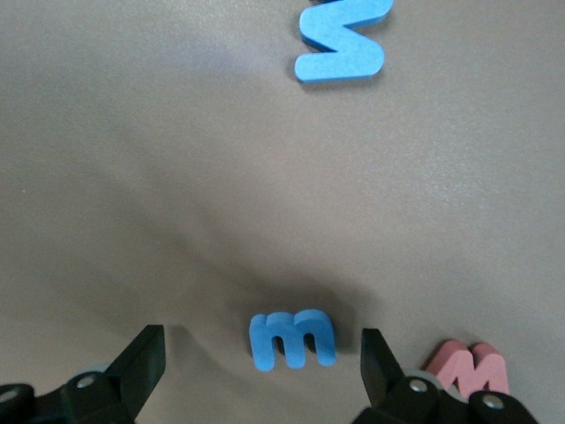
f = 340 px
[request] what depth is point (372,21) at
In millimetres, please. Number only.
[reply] 121
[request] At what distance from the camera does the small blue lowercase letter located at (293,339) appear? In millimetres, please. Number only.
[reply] 147
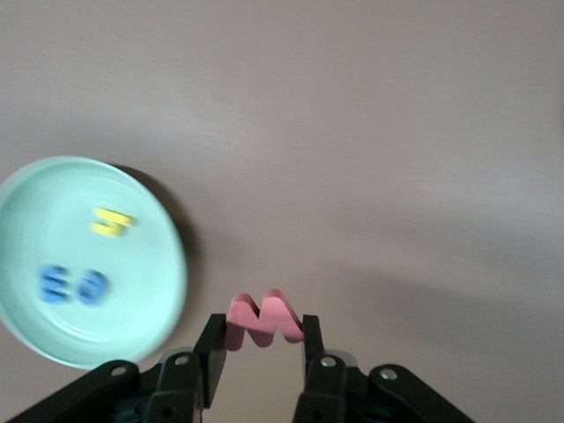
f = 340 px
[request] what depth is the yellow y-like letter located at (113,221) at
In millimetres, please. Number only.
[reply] 320
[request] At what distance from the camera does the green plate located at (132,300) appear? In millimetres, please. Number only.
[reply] 332
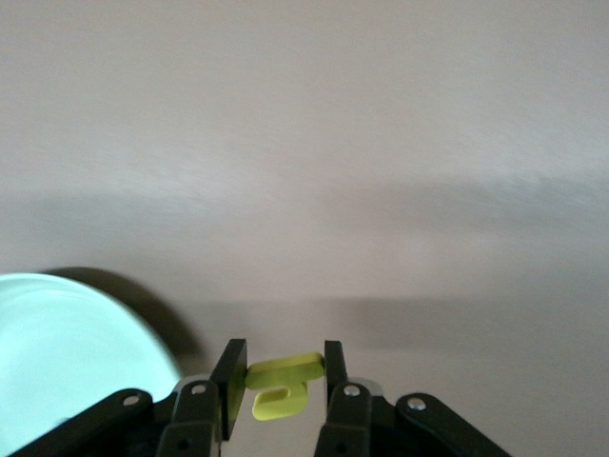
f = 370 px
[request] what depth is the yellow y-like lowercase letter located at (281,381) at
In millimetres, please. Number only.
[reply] 146
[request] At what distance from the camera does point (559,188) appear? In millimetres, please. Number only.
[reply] 219
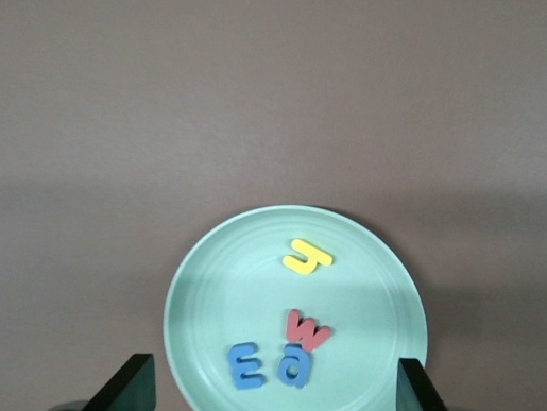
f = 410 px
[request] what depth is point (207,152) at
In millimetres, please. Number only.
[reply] 335
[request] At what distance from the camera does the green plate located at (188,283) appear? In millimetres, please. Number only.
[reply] 327
